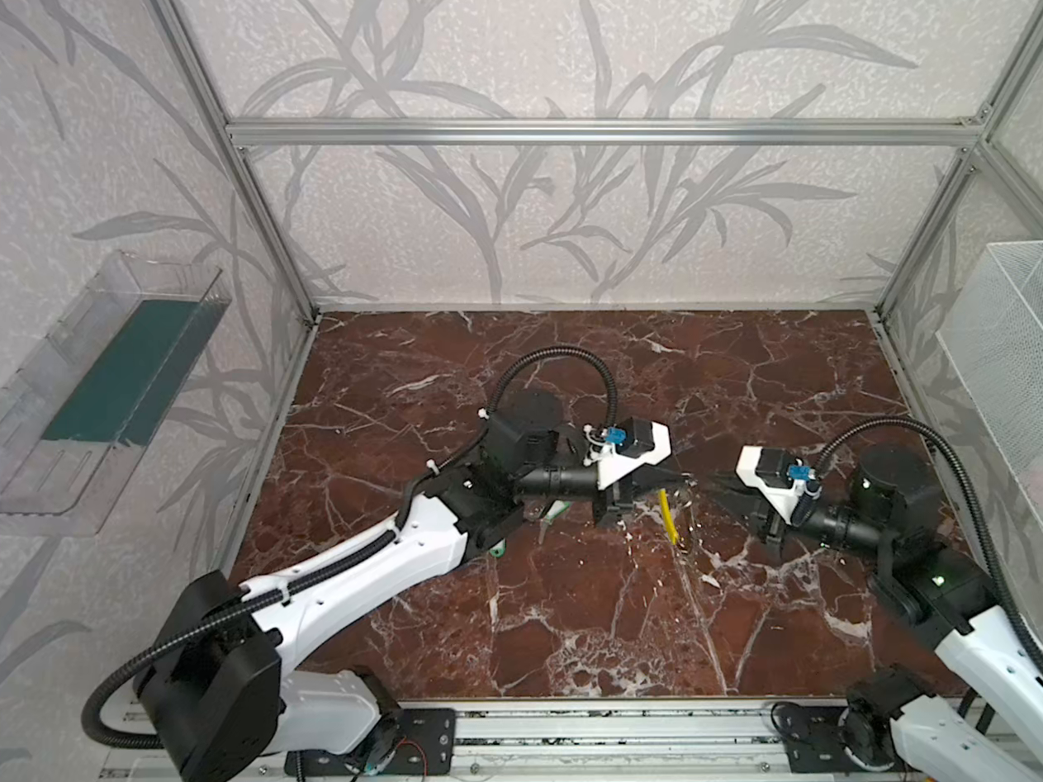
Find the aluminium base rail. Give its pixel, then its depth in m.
(701, 742), 0.769 m
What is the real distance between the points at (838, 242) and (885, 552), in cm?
77.0
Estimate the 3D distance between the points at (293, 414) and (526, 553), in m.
0.497
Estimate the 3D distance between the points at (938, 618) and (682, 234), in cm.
79.2
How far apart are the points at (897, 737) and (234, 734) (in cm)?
62.5
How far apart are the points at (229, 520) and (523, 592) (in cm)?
51.4
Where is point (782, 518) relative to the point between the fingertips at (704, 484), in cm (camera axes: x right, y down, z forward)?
6.3, 1.9, -7.9
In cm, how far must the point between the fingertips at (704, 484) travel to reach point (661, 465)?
12.8
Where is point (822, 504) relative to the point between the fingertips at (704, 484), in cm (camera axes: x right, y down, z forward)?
10.5, 0.5, -7.6
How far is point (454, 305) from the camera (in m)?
1.268
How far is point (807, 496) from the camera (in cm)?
58.4
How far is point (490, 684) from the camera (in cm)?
79.9
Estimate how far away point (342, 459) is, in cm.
101.9
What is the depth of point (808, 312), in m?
1.242
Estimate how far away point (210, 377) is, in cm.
96.1
